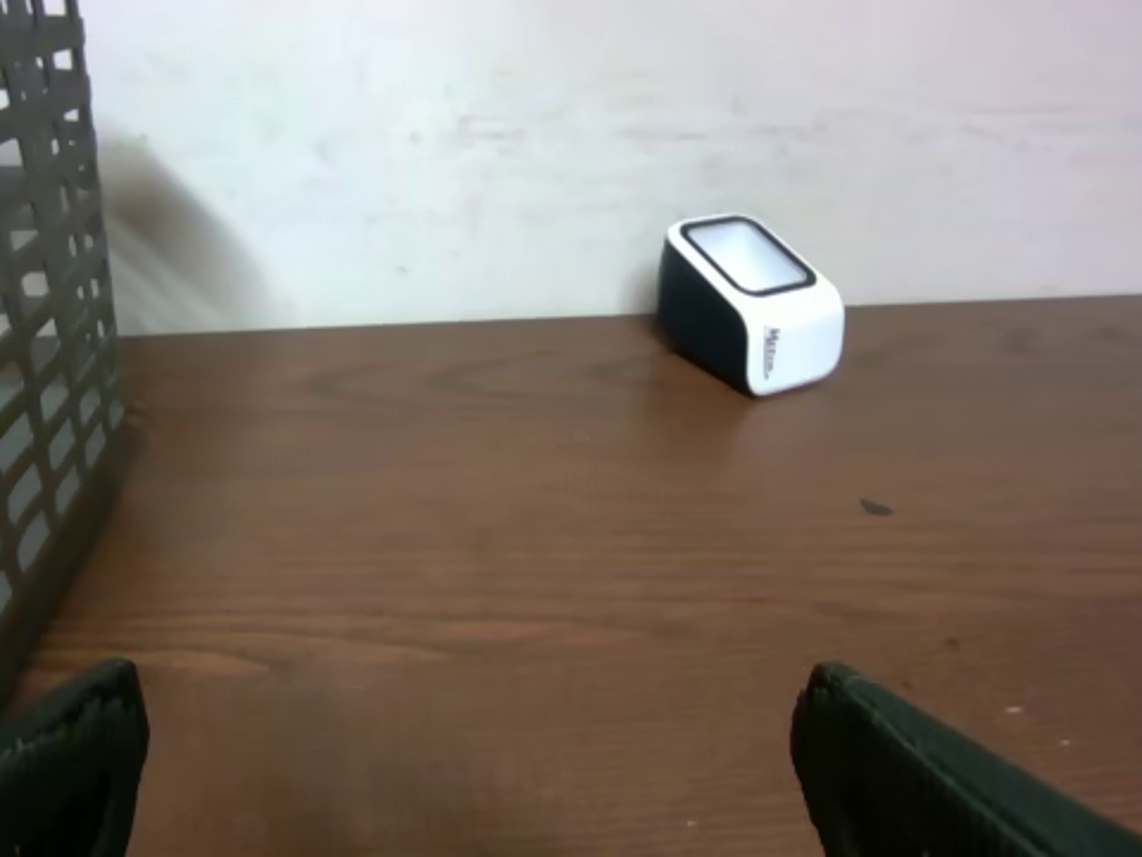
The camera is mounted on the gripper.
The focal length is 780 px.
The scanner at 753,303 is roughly 14.0 centimetres across.
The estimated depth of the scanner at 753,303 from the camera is 49.2 centimetres.
